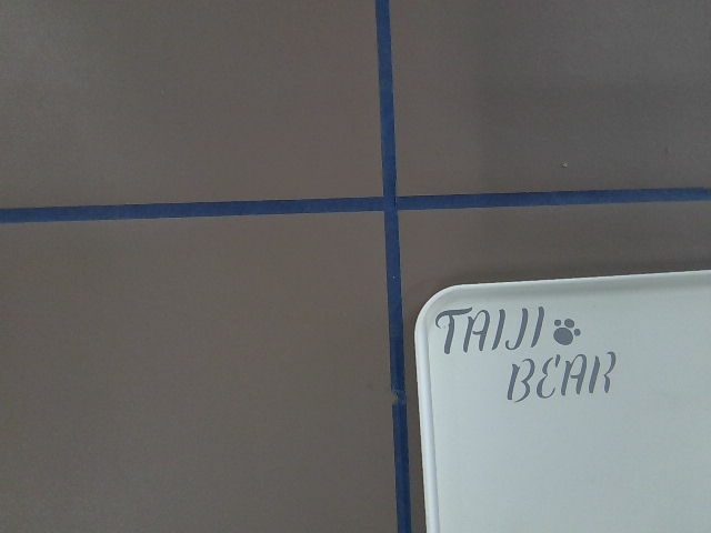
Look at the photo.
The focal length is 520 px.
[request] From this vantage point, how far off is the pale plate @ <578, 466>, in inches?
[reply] About 14.4 inches.
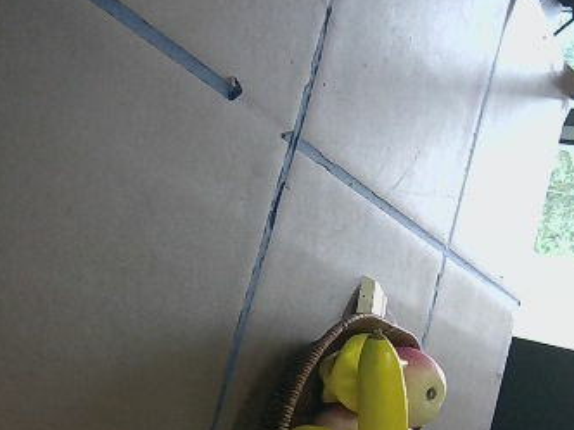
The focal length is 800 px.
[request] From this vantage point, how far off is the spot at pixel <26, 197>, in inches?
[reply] About 17.1 inches.
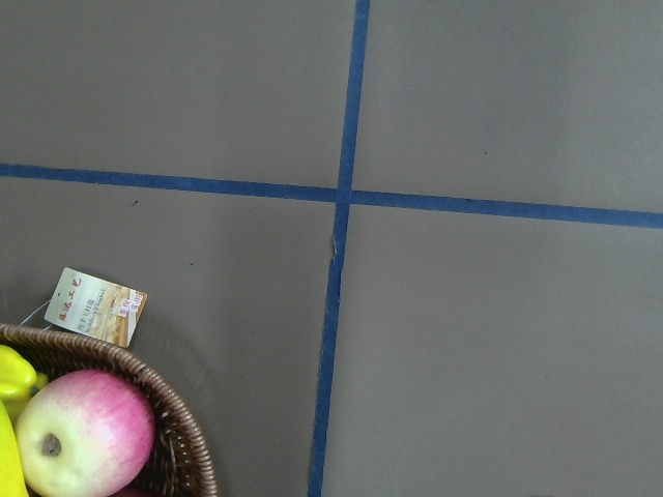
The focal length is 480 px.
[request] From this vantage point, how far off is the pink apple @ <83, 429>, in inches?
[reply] About 11.1 inches.
